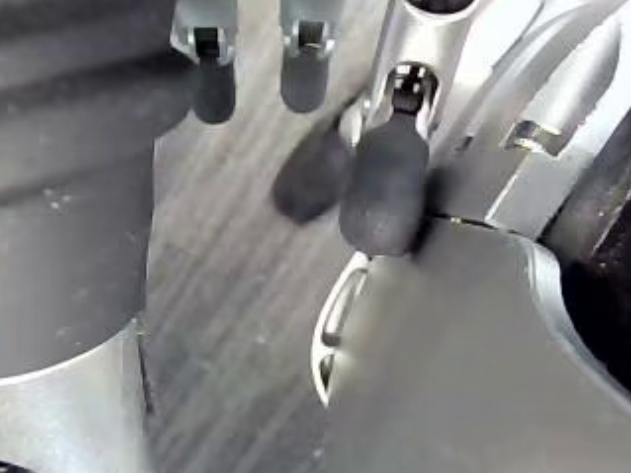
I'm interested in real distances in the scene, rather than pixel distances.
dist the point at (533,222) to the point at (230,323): 58 centimeters
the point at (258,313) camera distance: 66 centimeters
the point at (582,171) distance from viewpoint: 11 centimeters
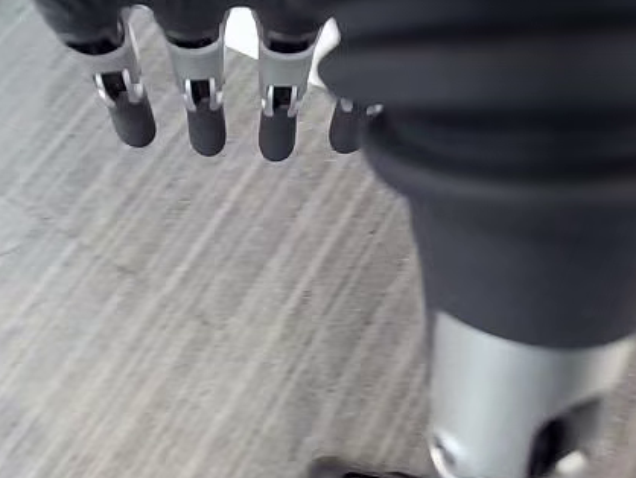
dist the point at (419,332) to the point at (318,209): 21 centimeters
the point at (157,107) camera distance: 71 centimeters
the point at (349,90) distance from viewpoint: 7 centimeters
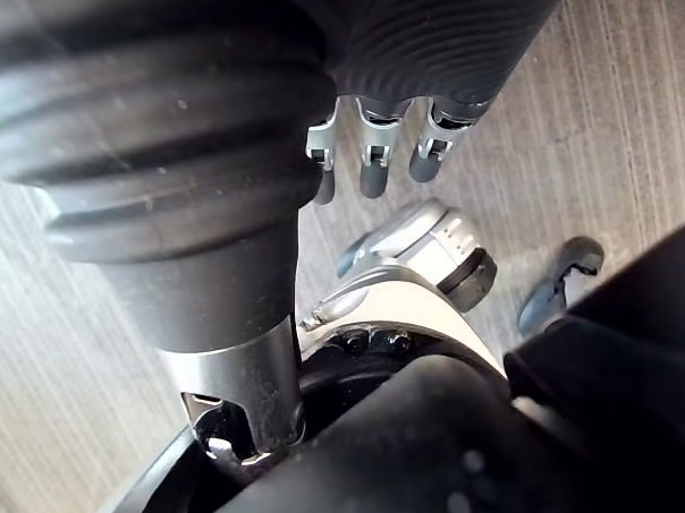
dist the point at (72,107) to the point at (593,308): 11 centimeters
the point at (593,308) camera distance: 8 centimeters
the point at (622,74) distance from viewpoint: 48 centimeters
